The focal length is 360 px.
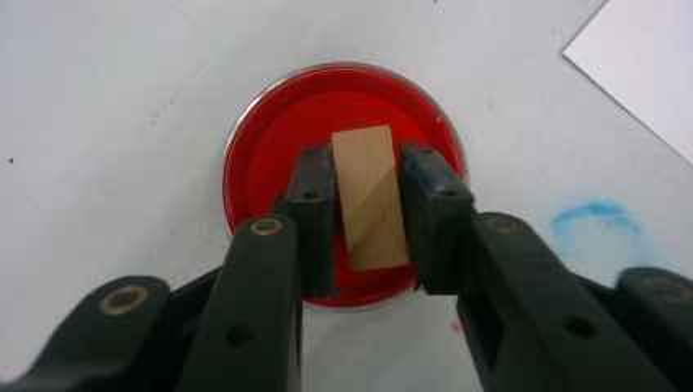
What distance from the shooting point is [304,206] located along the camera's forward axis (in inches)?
2.93

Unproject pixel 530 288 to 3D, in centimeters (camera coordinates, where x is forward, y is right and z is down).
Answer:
(5.5, 2.9, 1.4)

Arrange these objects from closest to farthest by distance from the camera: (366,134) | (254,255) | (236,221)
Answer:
(254,255), (366,134), (236,221)

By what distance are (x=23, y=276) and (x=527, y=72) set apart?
0.20 meters

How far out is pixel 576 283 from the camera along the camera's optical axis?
5.6 centimetres

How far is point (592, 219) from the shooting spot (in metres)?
0.12

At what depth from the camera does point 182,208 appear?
0.420 feet

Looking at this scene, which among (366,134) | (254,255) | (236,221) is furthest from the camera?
(236,221)

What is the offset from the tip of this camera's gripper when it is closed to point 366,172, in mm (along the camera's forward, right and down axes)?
(-17, 0, -1)

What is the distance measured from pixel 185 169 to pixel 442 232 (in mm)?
96

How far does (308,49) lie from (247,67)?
0.075 ft

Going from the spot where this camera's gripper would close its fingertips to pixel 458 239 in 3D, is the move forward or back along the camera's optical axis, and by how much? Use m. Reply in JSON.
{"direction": "back", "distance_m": 0.031}

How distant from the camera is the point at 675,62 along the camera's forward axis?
12.2 centimetres

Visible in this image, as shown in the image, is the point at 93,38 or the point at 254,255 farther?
the point at 93,38

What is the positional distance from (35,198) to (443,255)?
0.15m

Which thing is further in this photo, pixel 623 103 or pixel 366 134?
pixel 623 103

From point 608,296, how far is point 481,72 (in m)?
0.09

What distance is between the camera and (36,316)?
5.07 inches

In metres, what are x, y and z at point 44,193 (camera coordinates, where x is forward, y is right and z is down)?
(0.130, -0.111, -0.001)

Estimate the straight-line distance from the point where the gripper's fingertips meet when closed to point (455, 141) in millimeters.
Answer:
32

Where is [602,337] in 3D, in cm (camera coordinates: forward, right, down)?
(4.6, 3.4, 1.9)

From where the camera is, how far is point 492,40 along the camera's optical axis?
12.5 centimetres

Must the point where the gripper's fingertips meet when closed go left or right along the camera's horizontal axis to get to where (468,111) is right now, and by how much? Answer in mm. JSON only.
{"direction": "right", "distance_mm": 38}

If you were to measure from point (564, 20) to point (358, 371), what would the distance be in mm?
144

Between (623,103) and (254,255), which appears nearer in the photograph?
(254,255)

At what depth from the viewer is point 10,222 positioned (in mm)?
130

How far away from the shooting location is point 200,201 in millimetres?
128
